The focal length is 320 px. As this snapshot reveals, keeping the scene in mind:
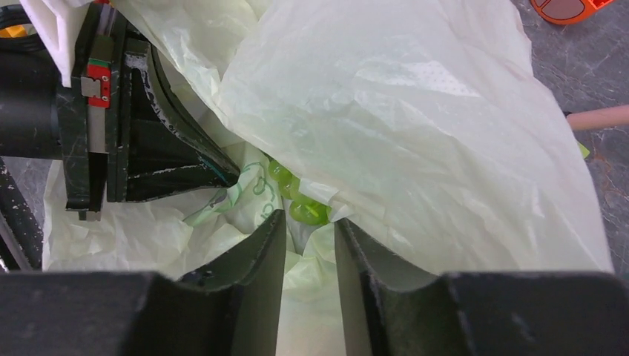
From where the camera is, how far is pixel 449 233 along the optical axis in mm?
104

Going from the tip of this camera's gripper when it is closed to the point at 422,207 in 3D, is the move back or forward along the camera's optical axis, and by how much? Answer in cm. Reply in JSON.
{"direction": "back", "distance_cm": 4.2}

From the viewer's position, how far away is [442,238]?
0.107 meters

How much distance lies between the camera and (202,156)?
212mm

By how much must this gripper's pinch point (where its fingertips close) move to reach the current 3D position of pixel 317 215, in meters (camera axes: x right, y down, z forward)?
(0.004, 0.007, 0.065)

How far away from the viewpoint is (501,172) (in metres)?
0.086

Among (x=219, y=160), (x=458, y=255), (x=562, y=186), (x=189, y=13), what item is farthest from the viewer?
(x=219, y=160)

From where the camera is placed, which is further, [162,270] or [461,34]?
[162,270]

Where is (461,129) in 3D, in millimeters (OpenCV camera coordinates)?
(42, -14, 89)

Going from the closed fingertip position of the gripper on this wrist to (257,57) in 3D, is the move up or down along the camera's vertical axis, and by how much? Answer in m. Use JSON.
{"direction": "up", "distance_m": 0.065}

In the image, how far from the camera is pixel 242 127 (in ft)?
0.433

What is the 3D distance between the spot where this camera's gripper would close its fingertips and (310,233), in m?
0.081

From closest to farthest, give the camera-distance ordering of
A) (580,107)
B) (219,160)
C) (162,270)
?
1. (162,270)
2. (219,160)
3. (580,107)

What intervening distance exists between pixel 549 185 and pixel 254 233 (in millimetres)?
89

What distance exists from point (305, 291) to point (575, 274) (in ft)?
0.630

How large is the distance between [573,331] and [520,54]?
112 mm

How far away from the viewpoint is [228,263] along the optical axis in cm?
8.4

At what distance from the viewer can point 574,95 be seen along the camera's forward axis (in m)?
0.271

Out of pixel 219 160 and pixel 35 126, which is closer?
pixel 35 126

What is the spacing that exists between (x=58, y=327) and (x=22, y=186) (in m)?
0.321

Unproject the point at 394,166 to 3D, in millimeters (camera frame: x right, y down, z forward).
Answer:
(27, -4, 107)

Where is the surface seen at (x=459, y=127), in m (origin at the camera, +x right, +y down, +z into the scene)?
(0.041, -0.014, 0.089)

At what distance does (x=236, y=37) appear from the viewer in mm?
152

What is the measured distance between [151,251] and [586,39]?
15.37 inches

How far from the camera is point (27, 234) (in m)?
0.260

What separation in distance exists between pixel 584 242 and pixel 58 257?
0.238 meters

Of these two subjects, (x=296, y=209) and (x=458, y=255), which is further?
(x=296, y=209)
